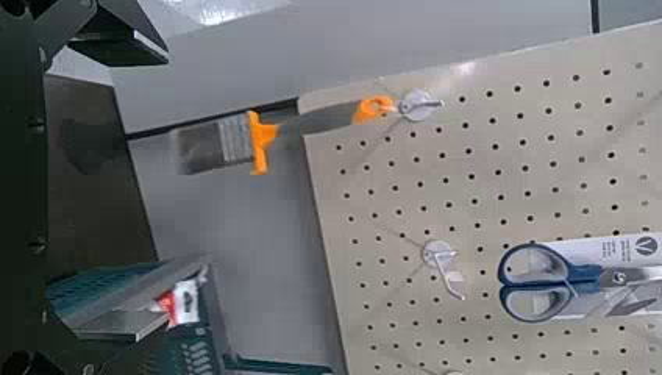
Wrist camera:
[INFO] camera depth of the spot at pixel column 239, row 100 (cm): 43.8
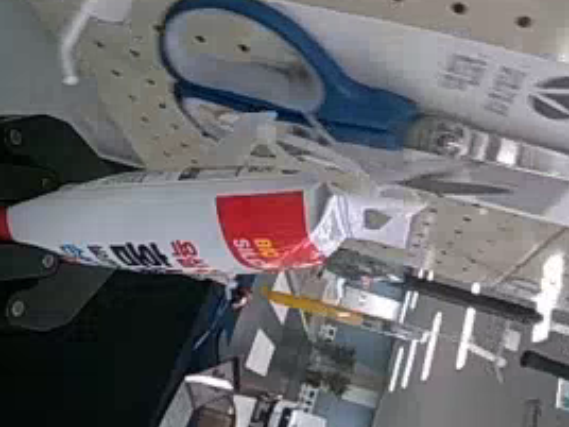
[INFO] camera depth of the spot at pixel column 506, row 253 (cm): 41.7
